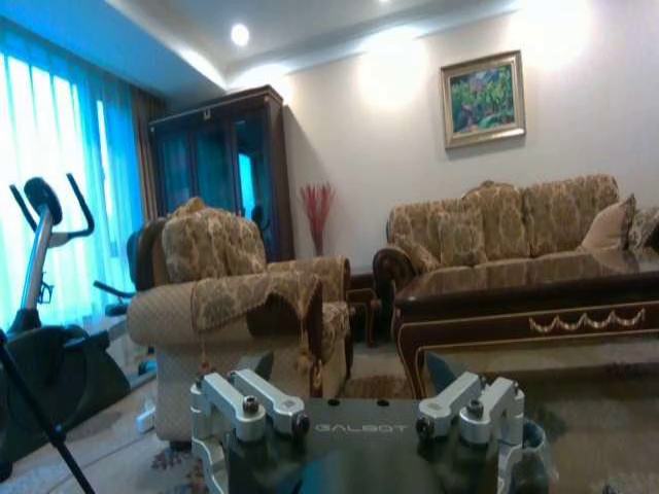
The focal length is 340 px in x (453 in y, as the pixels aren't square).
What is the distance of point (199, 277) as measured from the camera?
175.4 cm

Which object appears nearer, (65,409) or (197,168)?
(65,409)

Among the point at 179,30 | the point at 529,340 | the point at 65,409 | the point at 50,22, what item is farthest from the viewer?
the point at 179,30

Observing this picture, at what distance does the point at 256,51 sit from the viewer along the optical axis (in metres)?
3.91

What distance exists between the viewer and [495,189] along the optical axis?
3.21 metres

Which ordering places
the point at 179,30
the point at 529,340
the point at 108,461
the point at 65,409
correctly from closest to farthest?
the point at 529,340, the point at 108,461, the point at 65,409, the point at 179,30

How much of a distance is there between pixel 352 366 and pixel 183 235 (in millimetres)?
1418

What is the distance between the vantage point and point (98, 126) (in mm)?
3465

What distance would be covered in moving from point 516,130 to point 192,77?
3.50 meters

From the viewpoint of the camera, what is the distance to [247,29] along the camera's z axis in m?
3.52

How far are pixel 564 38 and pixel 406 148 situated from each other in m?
1.68

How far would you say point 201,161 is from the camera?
3773 millimetres

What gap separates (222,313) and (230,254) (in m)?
0.55

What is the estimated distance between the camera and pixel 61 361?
2.14m

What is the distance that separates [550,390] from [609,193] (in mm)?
1881

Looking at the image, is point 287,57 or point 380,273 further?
point 287,57

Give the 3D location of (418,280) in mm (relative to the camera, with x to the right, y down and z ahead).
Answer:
(571, 170, 2244)

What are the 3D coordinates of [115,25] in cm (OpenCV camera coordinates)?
(-183.4, -139.5, 279.5)

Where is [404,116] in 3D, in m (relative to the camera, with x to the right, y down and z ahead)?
(0.763, -1.057, 3.620)

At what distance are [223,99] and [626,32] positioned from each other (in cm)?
397.2

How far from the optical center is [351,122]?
3.76 metres

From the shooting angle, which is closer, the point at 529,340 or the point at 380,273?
the point at 529,340

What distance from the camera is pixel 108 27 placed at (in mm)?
2828
